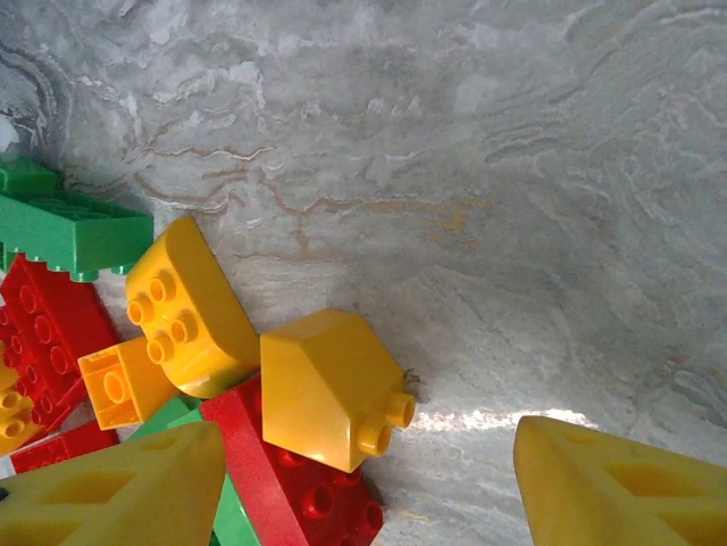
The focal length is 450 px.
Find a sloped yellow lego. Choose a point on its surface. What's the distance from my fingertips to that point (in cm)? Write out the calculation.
Where the fingertips would meet: at (370, 441), depth ≈ 9.3 cm
Sloped yellow lego: at (324, 387), depth ≈ 10.9 cm
Forward = object depth − fingertip depth = 10.9 − 9.3 = 1.6 cm
Right of the fingertips ≈ -1.1 cm
Down from the fingertips ≈ -0.7 cm
Straight-line distance = √(forward² + right² + down²) = √(1.6² + (-1.1)² + (-0.7)²) = 2.1 cm
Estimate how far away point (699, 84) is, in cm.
8.9
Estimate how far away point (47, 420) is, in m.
0.21
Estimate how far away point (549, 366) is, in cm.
11.3
